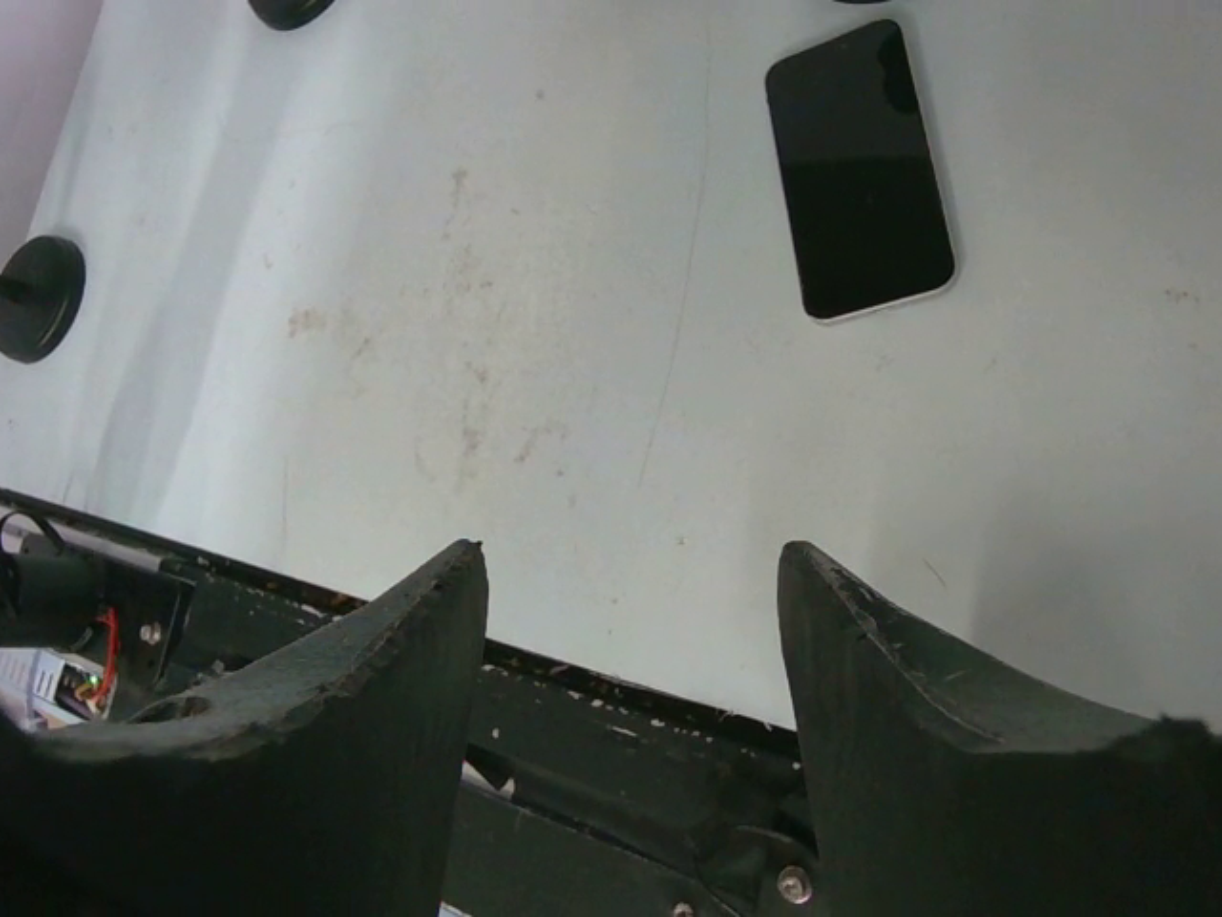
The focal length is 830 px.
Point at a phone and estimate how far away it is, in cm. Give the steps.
Location: (877, 258)
Edges: (784, 186), (930, 154)
Size in pixels = sqrt((930 - 784)**2 + (186 - 154)**2) = 149 px
Physical size ~ 6.9 cm
Distance from the camera = focal length * physical size / size in pixels = 830 * 6.9 / 149 = 38.4 cm
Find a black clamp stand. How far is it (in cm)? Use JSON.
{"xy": [39, 285], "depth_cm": 69.4}
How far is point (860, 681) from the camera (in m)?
0.09
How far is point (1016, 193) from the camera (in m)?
0.36
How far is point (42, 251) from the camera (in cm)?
70.1
